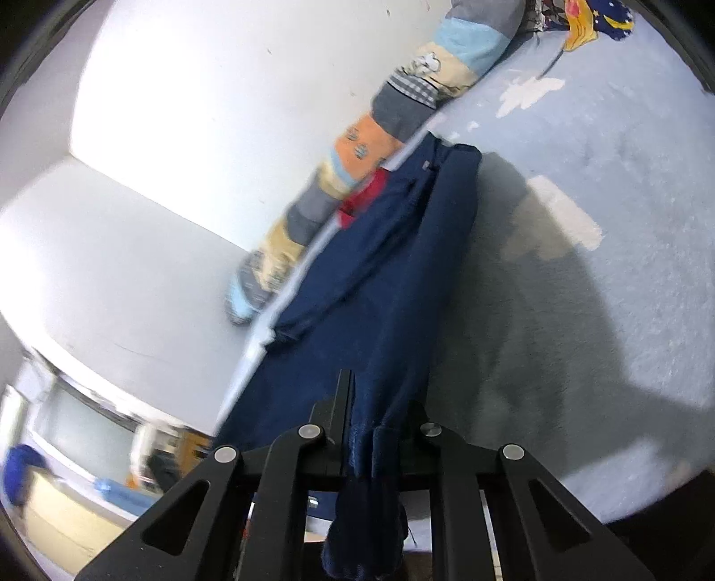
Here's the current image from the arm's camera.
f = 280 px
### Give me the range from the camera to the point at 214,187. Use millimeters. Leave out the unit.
1231

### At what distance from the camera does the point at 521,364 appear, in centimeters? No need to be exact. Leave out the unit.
15

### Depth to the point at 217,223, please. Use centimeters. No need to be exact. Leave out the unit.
140

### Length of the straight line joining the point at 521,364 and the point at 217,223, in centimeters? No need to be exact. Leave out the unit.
165

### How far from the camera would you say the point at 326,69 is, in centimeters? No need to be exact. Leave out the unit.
83

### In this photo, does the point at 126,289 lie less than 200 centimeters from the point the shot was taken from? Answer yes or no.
yes

